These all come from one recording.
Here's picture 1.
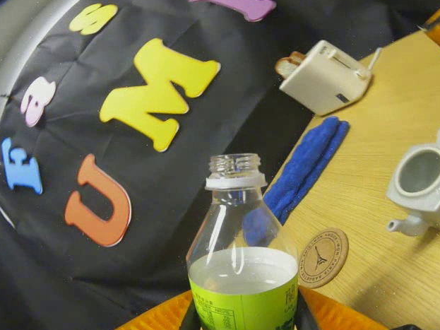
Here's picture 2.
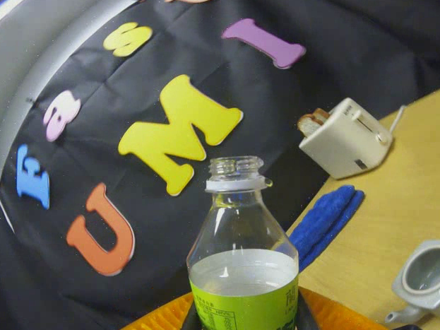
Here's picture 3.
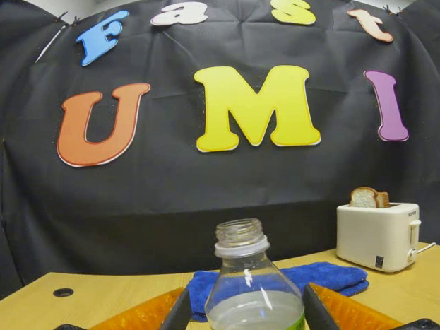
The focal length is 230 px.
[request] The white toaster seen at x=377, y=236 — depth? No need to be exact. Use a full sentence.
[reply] Measured from the camera, the white toaster seen at x=377, y=236 is 360 mm away.
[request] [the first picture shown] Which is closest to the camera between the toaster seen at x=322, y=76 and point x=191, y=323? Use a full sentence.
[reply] From the camera's viewpoint, the closer of the toaster seen at x=322, y=76 and point x=191, y=323 is point x=191, y=323.
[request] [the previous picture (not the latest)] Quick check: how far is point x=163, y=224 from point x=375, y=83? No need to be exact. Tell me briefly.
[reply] The distance of point x=163, y=224 from point x=375, y=83 is about 831 mm.
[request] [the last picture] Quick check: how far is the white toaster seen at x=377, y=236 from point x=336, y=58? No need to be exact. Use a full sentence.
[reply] Measured in 3D, the distance from the white toaster seen at x=377, y=236 to point x=336, y=58 is 651 mm.
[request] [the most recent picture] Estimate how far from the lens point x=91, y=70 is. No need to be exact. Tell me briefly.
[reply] Point x=91, y=70 sits 630 mm from the camera.
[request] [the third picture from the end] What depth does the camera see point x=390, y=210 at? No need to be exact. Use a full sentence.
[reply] Relative to the camera, point x=390, y=210 sits at a depth of 194 mm.
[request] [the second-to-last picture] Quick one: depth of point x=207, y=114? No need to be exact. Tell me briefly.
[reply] Looking through the camera, point x=207, y=114 is about 638 mm away.
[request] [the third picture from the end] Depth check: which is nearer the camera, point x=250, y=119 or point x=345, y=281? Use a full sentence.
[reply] In the depth comparison of point x=250, y=119 and point x=345, y=281, the closer one is point x=345, y=281.
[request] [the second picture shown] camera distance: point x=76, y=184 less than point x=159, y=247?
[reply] Nope
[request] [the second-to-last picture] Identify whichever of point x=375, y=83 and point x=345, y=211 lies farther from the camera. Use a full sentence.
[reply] Of point x=375, y=83 and point x=345, y=211, the one sitting further away is point x=375, y=83.
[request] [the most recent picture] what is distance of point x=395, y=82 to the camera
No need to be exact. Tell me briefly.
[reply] The z-distance from the camera to point x=395, y=82 is 622 mm.
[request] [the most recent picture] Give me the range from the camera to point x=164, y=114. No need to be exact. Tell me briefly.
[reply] The camera's distance to point x=164, y=114 comes out to 579 mm.
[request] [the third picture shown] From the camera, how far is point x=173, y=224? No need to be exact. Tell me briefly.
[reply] Point x=173, y=224 lies at roughly 510 mm from the camera.
